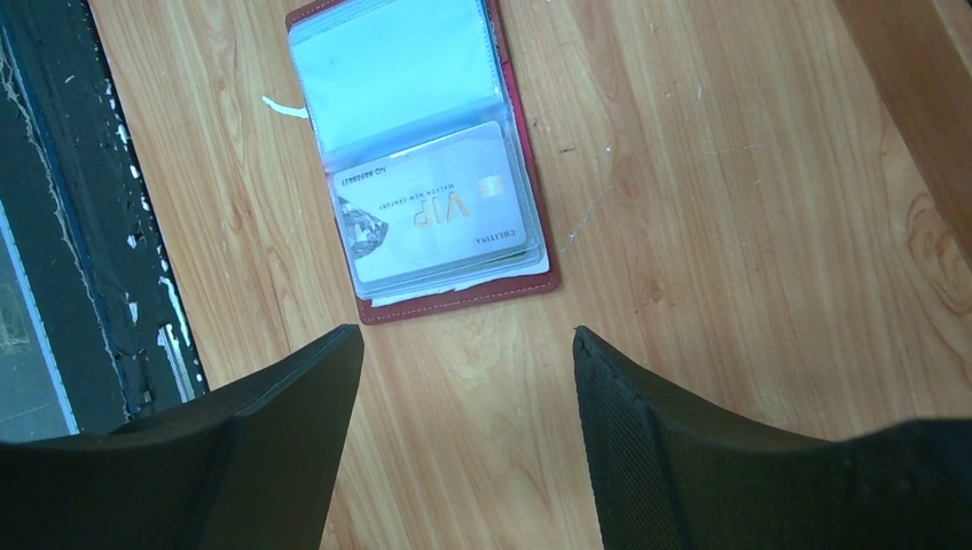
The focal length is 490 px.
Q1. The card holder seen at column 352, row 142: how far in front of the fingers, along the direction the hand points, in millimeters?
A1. 113

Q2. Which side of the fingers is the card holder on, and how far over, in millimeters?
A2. 55 to the left

